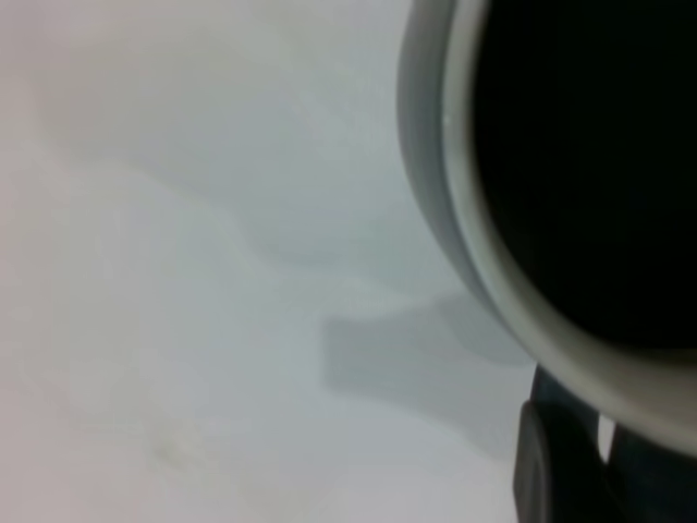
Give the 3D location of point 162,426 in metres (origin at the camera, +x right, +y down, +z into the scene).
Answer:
(-0.053, 0.047, 0.198)

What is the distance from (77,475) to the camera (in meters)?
0.205

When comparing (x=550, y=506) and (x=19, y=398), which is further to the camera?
(x=19, y=398)

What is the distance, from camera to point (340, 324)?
18.4cm

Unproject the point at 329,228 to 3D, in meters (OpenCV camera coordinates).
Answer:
(-0.004, -0.010, 0.178)

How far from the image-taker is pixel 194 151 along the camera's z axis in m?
0.176

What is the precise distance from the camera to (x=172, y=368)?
0.632 ft

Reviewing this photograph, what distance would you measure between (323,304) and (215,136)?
2.11 inches

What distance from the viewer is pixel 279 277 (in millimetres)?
183

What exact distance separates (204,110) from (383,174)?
1.95 inches

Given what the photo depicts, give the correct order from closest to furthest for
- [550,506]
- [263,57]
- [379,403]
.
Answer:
[550,506], [263,57], [379,403]

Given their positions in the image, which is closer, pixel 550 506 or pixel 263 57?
pixel 550 506

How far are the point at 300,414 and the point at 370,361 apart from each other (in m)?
0.027

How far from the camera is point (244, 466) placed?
0.652 ft

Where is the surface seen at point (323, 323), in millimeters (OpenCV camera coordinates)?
(-5, 16, 185)

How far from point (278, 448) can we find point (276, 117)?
9.6 cm

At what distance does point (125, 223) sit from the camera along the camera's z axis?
7.20 inches

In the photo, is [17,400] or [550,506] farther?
[17,400]

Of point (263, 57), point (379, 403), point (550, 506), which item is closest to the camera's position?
point (550, 506)

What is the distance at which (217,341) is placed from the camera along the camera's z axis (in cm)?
18.9

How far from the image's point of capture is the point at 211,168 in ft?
0.580

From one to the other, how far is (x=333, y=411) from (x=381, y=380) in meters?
0.017

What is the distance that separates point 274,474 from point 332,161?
0.095 m
